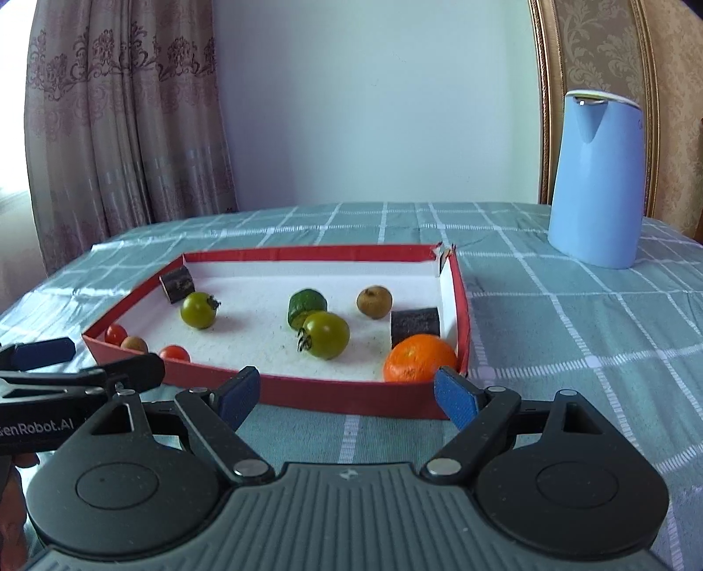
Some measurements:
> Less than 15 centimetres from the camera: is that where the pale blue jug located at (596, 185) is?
no
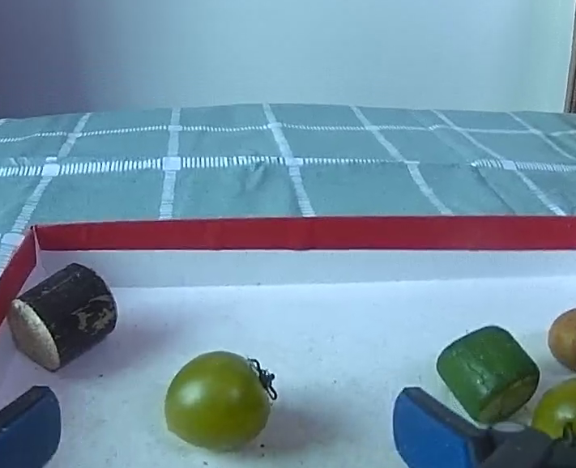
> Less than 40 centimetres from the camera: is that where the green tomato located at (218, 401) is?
yes
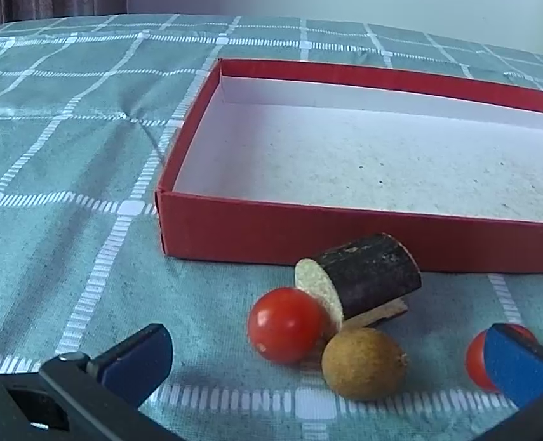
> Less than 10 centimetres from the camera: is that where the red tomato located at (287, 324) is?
no
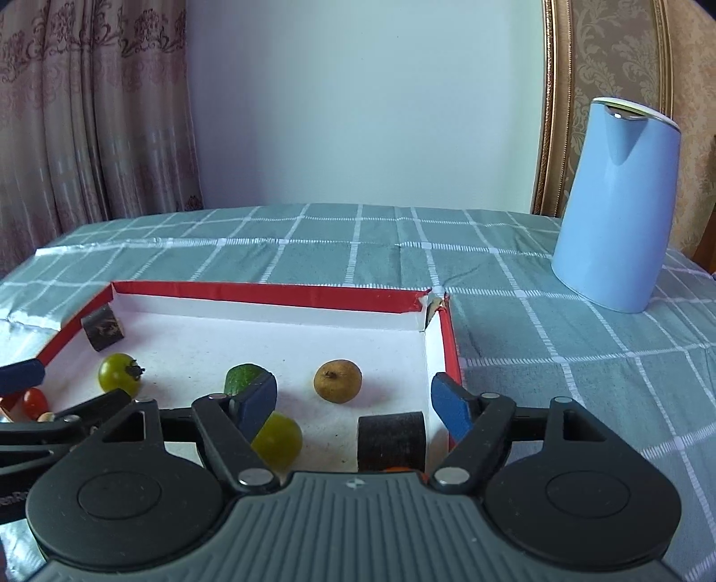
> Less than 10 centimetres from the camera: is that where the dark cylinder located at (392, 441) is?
no
